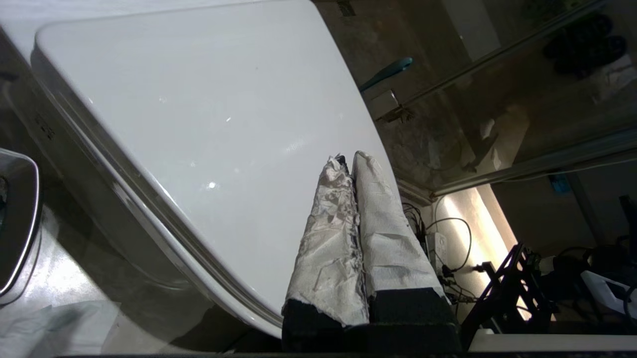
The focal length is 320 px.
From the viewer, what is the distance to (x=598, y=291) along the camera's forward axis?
0.555m

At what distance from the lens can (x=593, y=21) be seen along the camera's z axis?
105.8cm

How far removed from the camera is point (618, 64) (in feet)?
3.502

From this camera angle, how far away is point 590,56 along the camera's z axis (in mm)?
1103

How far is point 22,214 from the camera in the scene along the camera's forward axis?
1.246ft

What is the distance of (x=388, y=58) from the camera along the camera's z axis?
1316mm

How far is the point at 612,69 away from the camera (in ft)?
3.550

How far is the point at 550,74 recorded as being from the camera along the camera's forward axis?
120.3cm
